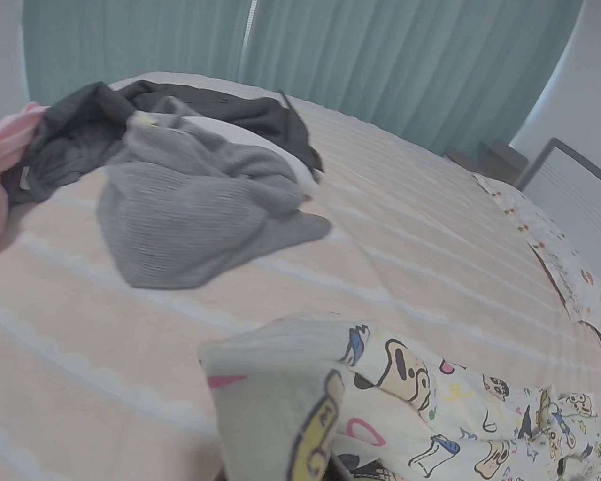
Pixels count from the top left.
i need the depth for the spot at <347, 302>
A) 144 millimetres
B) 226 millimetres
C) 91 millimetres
B) 226 millimetres
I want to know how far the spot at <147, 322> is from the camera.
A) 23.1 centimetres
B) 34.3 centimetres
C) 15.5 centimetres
C) 15.5 centimetres
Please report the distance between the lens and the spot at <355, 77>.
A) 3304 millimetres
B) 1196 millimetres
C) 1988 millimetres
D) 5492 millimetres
B) 1196 millimetres
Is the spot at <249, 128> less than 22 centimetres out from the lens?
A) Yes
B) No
B) No
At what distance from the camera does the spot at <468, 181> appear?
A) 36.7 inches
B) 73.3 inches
A) 36.7 inches
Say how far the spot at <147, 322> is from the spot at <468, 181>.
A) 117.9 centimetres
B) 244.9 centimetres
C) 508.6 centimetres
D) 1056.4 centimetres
A) 117.9 centimetres
